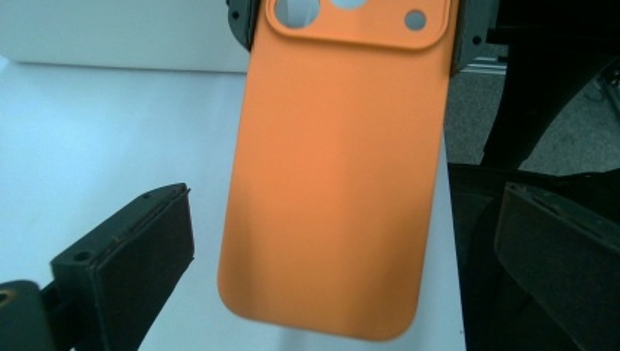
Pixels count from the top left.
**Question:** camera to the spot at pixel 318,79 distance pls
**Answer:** Approximately 4.2 inches.

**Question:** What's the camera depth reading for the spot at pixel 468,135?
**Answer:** Approximately 42.5 inches.

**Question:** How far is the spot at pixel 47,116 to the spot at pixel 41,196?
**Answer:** Approximately 3.2 inches.

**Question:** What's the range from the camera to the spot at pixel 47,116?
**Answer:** Approximately 10.4 inches.

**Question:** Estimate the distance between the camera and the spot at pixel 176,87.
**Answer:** Approximately 10.8 inches.

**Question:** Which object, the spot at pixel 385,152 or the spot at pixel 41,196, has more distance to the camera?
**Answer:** The spot at pixel 41,196.

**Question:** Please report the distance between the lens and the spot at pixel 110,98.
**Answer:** Approximately 10.7 inches.

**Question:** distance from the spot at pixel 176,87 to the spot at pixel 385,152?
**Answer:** Approximately 9.1 inches.

